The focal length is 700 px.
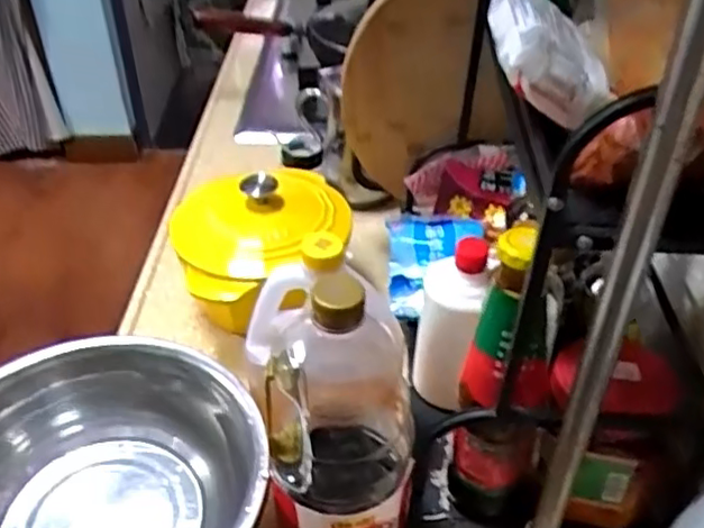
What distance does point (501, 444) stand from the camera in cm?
55.7

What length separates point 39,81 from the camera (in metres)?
2.00

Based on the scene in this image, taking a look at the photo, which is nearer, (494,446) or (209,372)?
(494,446)

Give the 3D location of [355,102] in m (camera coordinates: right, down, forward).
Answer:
(0.004, -0.176, 0.767)

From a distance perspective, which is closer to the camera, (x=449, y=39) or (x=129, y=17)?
(x=449, y=39)

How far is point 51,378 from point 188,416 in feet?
0.43

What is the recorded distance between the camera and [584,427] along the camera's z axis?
472mm

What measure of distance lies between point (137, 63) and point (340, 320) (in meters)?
1.84

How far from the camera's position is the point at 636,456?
0.55 metres

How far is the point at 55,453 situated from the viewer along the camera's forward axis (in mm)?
633

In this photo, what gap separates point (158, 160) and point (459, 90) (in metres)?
1.75

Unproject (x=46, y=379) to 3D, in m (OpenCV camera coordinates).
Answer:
(-0.282, 0.106, 0.642)

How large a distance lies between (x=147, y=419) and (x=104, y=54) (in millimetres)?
1587

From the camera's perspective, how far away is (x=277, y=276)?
22.73 inches

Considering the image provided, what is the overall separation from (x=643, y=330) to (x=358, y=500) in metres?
0.28

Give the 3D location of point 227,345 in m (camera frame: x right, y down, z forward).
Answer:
(-0.146, 0.096, 0.820)

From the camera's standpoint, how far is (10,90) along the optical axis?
81.43 inches

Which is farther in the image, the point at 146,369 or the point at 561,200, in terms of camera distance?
the point at 146,369

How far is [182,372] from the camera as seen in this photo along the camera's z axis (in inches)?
25.86

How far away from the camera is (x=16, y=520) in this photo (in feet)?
1.96

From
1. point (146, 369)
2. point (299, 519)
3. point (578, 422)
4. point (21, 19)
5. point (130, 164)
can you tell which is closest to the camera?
point (578, 422)

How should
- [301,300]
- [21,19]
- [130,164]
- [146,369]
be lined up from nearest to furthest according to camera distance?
[301,300] < [146,369] < [21,19] < [130,164]

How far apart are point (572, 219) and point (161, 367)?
416 millimetres
